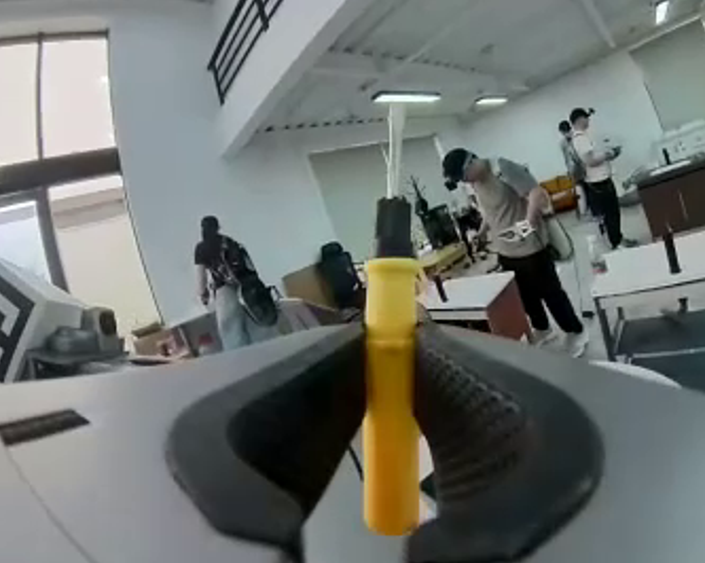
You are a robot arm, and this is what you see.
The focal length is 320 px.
(1) From where the camera sits, does the spot at pixel (x=128, y=32) lie nearer than the spot at pixel (x=445, y=223)?
A) Yes
B) No
Solution: A) Yes
(2) Need depth of the spot at pixel (x=500, y=58) from the camera.
A) 7.0 metres
B) 3.3 metres
Solution: B) 3.3 metres
(3) Say whether the spot at pixel (x=638, y=263) sits closer to the lens than the spot at pixel (x=333, y=267) does.
A) Yes
B) No
Solution: A) Yes
(4) distance camera the spot at pixel (x=344, y=111)
A) 2.4 metres
B) 1.4 metres
C) 0.8 metres
D) 4.1 metres
Solution: D) 4.1 metres
